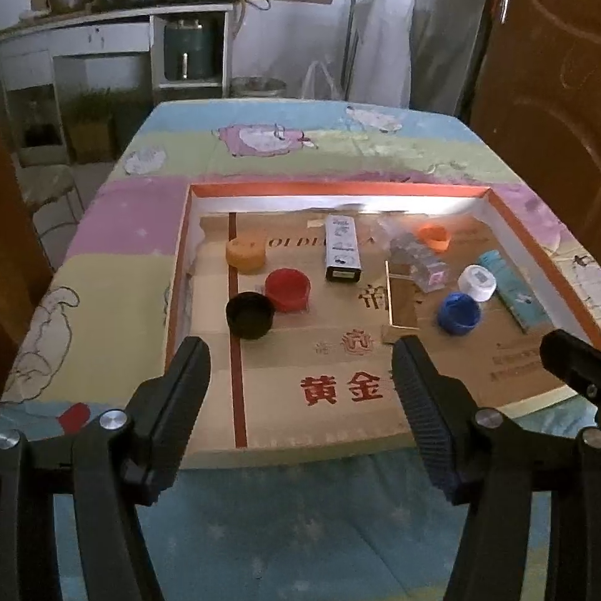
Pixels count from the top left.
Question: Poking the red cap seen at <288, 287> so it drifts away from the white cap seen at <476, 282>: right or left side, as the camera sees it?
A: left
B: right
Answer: B

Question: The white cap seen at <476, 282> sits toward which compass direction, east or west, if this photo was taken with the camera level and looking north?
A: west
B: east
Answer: B

